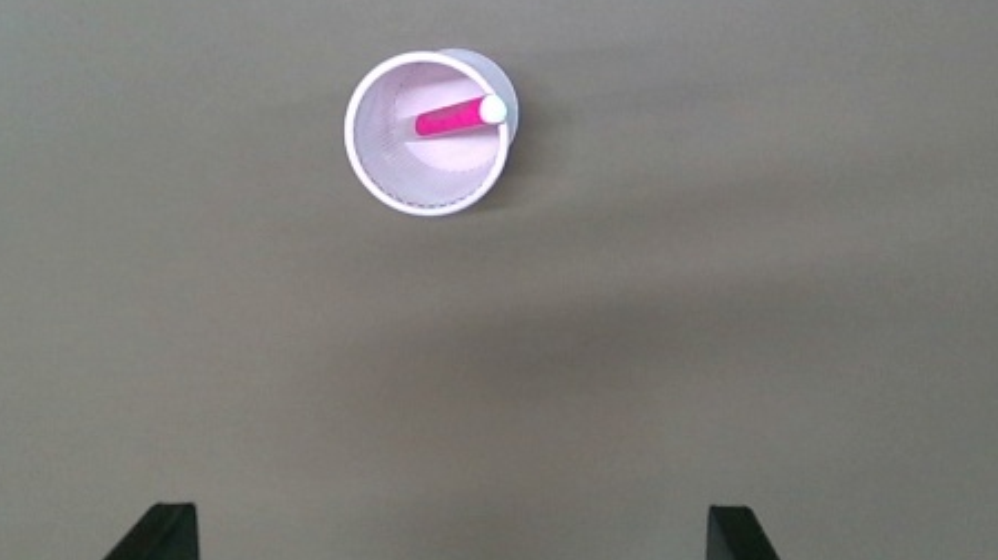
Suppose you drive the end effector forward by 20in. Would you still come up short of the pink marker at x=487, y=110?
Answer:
No.
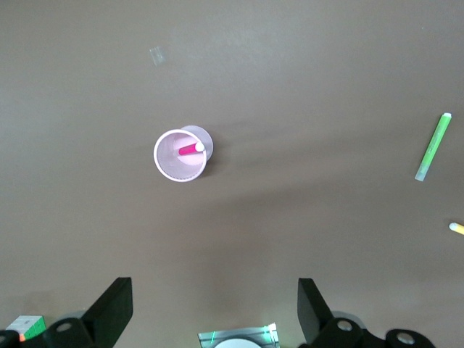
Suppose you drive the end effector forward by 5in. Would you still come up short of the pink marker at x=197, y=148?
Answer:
Yes.
